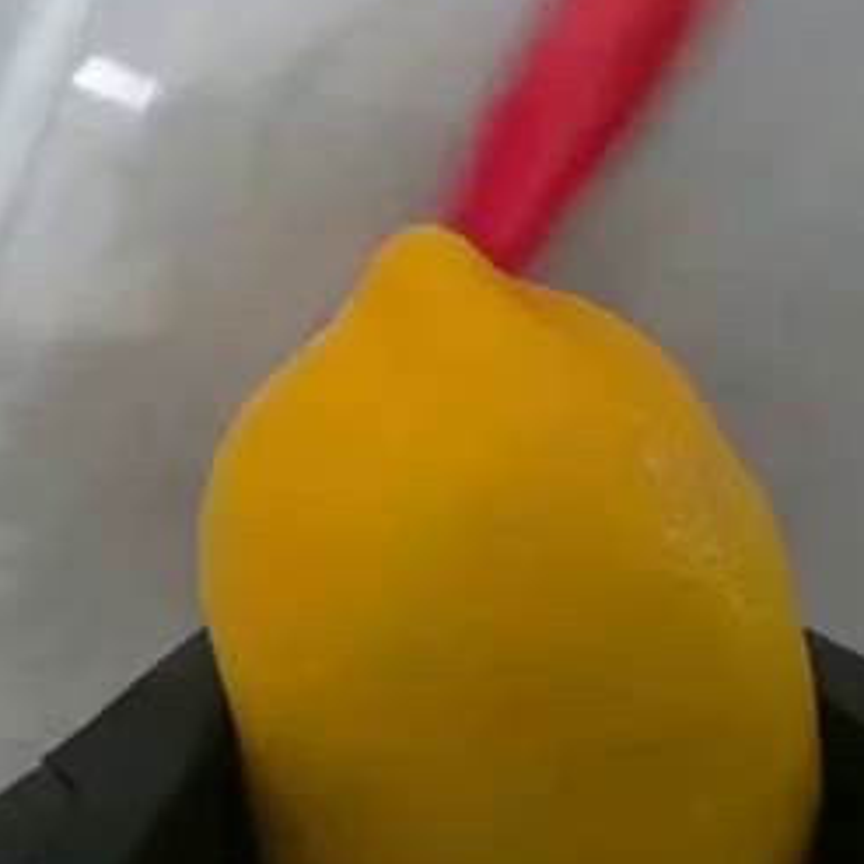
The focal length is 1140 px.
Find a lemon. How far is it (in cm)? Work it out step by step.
Pixel: (505, 652)
Edges: (231, 709), (786, 578)
Apparent size = sqrt((786 - 231)^2 + (709 - 578)^2) = 570 px
True size: about 4.0 cm
Distance from the camera = focal length * true size / apparent size = 1140 * 4.0 / 570 = 8.0 cm
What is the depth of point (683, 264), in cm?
12.8
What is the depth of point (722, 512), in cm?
7.8
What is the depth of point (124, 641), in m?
0.130
